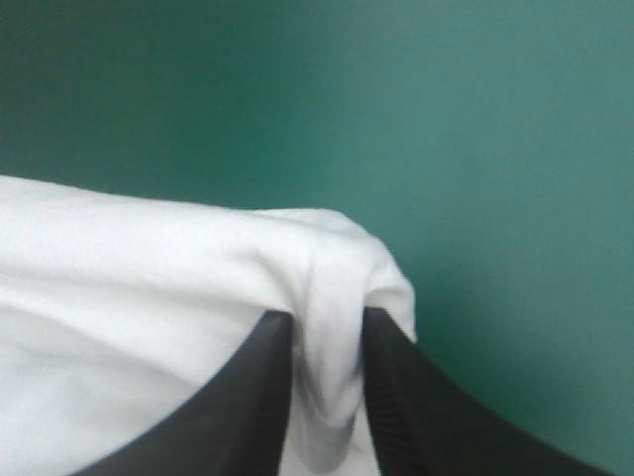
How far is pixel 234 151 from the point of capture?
18.7 centimetres

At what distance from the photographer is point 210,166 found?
0.19 m

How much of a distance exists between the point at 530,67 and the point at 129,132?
0.500 ft

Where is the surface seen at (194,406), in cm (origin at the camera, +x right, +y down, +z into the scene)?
(-1.9, 3.0, 7.8)

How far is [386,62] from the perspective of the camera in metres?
0.18

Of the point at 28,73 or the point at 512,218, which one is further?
the point at 28,73

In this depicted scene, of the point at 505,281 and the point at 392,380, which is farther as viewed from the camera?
the point at 505,281

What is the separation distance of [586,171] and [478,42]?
5.7cm

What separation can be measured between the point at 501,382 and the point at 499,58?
0.358 feet

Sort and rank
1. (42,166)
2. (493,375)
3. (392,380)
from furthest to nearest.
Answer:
1. (42,166)
2. (493,375)
3. (392,380)

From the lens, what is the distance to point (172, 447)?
6.6cm

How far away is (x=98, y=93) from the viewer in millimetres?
204

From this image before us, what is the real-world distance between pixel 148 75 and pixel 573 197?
6.49 inches

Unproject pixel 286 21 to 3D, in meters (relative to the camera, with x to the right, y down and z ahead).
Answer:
(-0.011, -0.075, 0.191)

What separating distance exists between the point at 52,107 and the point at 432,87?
15.5 cm

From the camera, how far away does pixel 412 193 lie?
0.563 ft

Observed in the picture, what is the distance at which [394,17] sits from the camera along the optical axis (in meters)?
0.18

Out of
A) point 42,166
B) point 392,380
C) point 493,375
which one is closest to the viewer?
point 392,380

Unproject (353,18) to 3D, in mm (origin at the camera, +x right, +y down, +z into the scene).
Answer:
(14, -74, 185)

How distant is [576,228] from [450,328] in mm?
52

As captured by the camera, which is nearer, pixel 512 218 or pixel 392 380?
pixel 392 380

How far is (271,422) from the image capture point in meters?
0.09

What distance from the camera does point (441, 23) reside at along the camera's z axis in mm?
178
